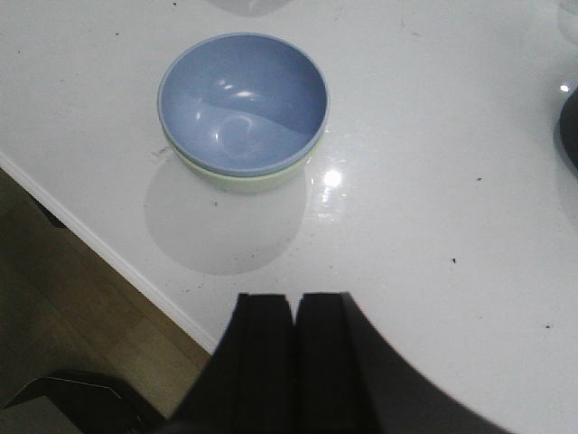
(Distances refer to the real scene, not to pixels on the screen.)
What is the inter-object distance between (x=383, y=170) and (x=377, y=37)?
0.585 feet

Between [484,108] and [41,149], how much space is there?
1.412 ft

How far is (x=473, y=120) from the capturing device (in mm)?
452

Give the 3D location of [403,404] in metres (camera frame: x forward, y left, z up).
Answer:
(0.075, -0.020, -0.033)

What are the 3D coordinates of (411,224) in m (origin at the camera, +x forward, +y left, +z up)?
(0.390, -0.110, -0.016)

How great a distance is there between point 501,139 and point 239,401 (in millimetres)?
437

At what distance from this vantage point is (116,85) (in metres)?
0.445

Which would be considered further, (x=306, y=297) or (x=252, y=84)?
(x=252, y=84)

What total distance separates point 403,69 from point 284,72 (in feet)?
0.516

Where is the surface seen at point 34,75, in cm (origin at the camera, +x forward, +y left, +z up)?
(44.4, 24.9, 12.9)

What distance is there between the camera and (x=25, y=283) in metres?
1.164

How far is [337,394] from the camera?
0.267 ft

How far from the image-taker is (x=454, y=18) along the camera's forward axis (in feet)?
1.724

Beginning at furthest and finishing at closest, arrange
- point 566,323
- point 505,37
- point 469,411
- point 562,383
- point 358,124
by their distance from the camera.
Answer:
point 505,37
point 358,124
point 566,323
point 562,383
point 469,411

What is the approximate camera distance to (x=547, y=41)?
0.516 m

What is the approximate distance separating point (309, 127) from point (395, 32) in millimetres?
210

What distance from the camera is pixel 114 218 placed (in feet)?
1.234

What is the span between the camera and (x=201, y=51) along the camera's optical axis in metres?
0.376

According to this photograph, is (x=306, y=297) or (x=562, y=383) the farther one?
(x=562, y=383)

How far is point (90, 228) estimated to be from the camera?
14.64 inches

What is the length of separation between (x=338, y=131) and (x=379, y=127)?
4.2 cm

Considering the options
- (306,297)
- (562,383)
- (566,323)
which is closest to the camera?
(306,297)

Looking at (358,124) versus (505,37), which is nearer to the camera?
(358,124)
